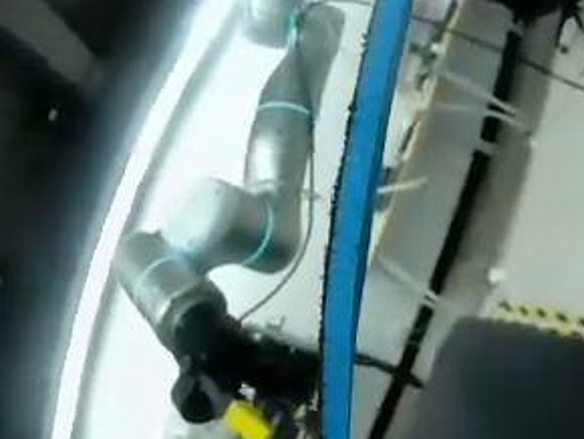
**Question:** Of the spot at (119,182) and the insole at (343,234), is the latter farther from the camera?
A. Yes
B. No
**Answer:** B. No

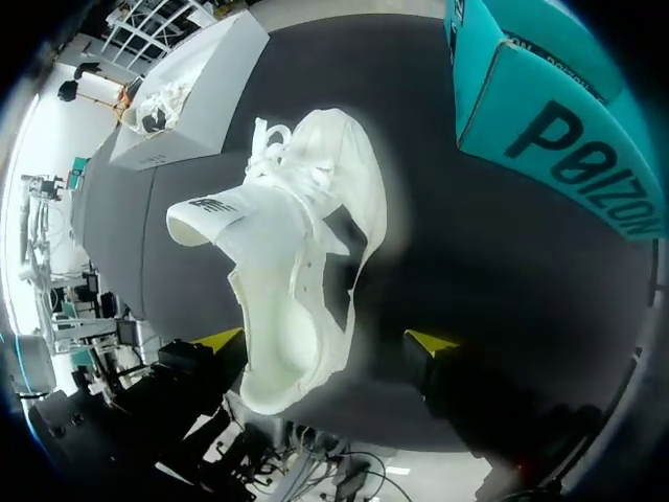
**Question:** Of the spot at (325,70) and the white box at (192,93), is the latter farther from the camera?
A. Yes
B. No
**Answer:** B. No

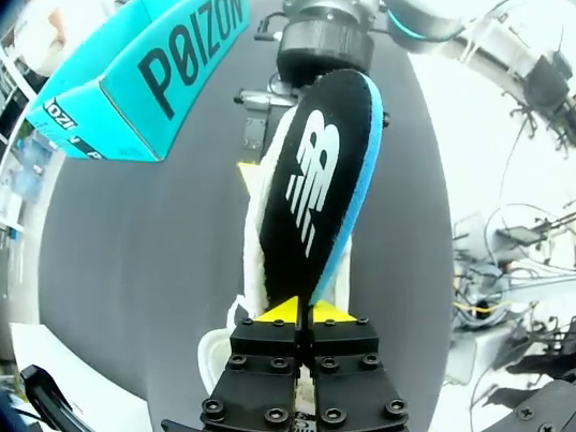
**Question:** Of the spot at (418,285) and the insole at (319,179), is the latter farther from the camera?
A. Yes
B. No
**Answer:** B. No

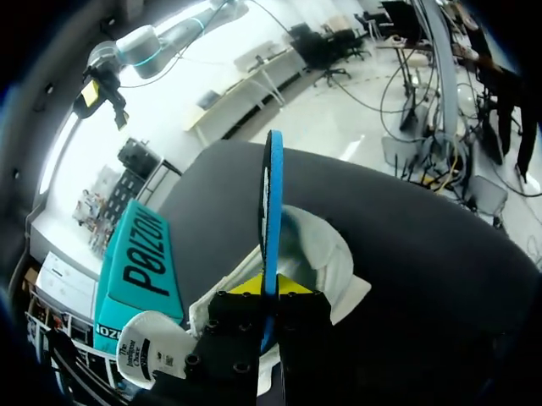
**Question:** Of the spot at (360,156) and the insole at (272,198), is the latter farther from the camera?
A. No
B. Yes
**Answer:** A. No

